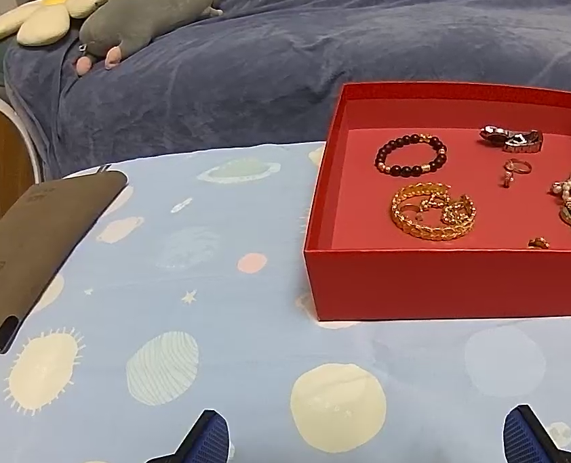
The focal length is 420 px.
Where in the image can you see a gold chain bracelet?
[434,212]

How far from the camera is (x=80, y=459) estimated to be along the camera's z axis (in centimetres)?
18.3

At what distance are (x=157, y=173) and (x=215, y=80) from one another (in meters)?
0.478

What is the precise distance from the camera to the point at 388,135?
0.378 meters

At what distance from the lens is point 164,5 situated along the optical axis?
968 mm

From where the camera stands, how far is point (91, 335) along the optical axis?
9.96 inches

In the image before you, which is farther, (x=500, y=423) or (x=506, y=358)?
(x=506, y=358)

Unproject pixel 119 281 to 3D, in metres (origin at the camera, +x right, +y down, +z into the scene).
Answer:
(-0.121, 0.032, 0.288)

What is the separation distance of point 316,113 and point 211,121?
0.719 ft

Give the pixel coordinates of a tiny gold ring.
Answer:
[536, 241]

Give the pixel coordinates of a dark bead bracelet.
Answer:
(409, 154)

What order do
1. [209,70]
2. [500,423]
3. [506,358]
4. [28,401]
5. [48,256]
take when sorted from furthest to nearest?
[209,70]
[48,256]
[28,401]
[506,358]
[500,423]

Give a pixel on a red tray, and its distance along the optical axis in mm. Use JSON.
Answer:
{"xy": [508, 282], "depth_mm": 182}

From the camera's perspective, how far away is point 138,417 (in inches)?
7.79

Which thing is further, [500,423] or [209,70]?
[209,70]

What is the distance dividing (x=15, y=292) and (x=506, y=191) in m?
0.391

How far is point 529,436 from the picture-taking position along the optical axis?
74 millimetres

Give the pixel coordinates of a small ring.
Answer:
[516,167]

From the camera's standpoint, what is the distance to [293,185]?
1.108 ft

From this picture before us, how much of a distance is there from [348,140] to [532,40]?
0.555 meters

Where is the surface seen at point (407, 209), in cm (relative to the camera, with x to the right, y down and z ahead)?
(8.4, -1.7, 28.6)

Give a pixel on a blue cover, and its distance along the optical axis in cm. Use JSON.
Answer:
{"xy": [467, 0], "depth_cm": 87.1}

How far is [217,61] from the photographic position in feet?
2.670
